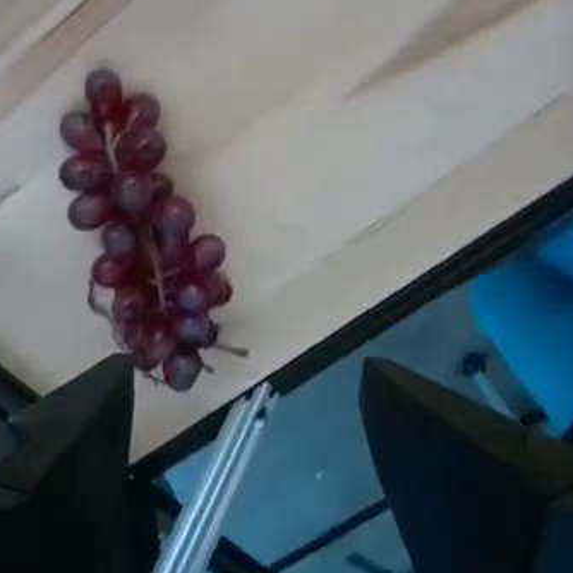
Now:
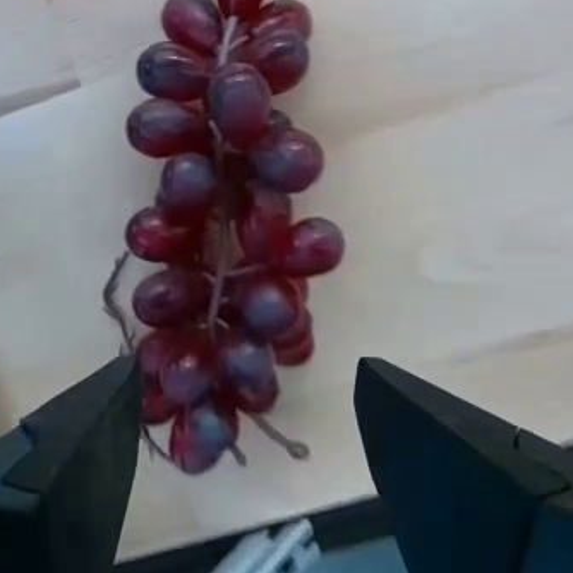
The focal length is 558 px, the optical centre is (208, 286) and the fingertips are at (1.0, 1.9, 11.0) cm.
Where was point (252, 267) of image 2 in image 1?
[177, 268]
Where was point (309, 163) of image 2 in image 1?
[187, 218]
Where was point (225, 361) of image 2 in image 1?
[178, 330]
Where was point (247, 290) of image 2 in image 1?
[177, 288]
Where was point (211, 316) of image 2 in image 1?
[162, 303]
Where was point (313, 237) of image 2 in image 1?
[205, 248]
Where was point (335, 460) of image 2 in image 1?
[268, 345]
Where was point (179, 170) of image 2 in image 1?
[111, 237]
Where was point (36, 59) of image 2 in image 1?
out of view
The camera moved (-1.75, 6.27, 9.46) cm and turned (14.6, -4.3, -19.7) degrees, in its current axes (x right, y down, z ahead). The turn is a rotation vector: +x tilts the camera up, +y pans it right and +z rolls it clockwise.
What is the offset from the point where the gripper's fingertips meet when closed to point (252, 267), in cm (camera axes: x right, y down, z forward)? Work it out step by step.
In image 1: (177, 268)
Lens distortion: small
Corrected for the turn = (177, 268) rotated by (-14.6, 4.3, 19.7) degrees = (201, 407)
Shift in y = 407 - 267 = 140 px
Pixels from centre = 407 - 286 = 121 px
Depth = (focal length × move down - pixels from centre × move ahead) / shift = (558 × 6.27 - 121 × 9.46) / 140 = (3498.66 - 1144.66) / 140 = 2354 / 140 = 16.8 cm
Right of the camera = (x - centre x) × depth / focal length = (252 - 208) × 16.8 / 558 = 1.3 cm
Down from the camera = (y - centre y) × depth / focal length = (267 - 286) × 16.8 / 558 = -0.6 cm
Offset = (right, down, depth) - fingertips = (1.3, -0.6, 16.8) - (1.0, 1.9, 11.0) = (0.3, -2.5, 5.8) cm
Between the fingers? no
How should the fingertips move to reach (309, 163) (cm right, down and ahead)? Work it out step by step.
In image 1: (187, 218)
Lens distortion: small
Corrected for the turn = (187, 218) rotated by (-14.6, 4.3, 19.7) degrees = (228, 362)
Shift in y = 362 - 163 = 199 px
Pixels from centre = 362 - 286 = 76 px
Depth = (focal length × move down - pixels from centre × move ahead) / shift = (558 × 6.27 - 76 × 9.46) / 199 = (3498.66 - 718.96) / 199 = 2779.7 / 199 = 14.0 cm
Right of the camera = (x - centre x) × depth / focal length = (309 - 208) × 14.0 / 558 = 2.5 cm
Down from the camera = (y - centre y) × depth / focal length = (163 - 286) × 14.0 / 558 = -3.1 cm
Offset = (right, down, depth) - fingertips = (2.5, -3.1, 14.0) - (1.0, 1.9, 11.0) = (1.5, -5.0, 3.0) cm
Between the fingers? no
